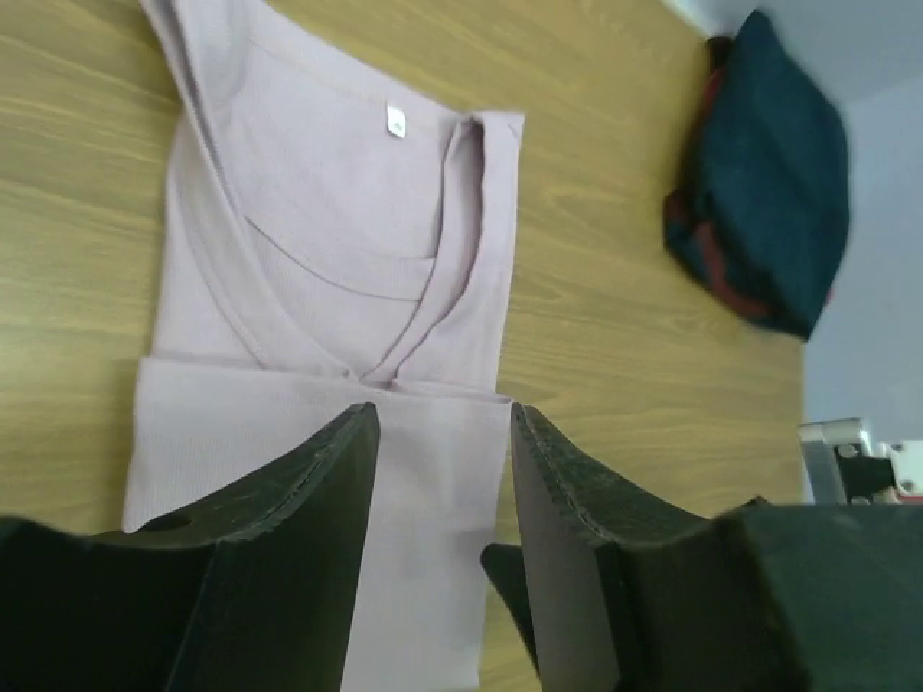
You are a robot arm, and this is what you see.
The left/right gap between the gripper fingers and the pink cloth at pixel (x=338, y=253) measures 63 millimeters left.
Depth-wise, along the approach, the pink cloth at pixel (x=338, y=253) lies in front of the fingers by 154 millimeters.
